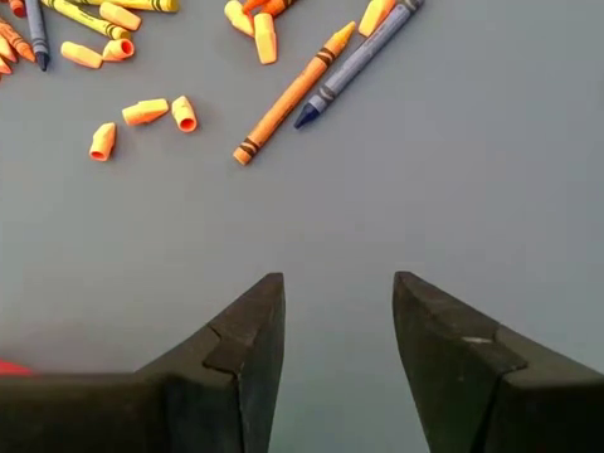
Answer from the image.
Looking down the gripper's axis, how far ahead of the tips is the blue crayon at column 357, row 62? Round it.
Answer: 12 centimeters
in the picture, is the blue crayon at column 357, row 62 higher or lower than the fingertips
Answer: higher
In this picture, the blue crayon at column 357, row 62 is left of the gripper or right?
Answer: right
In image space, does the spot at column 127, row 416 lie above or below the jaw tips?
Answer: below
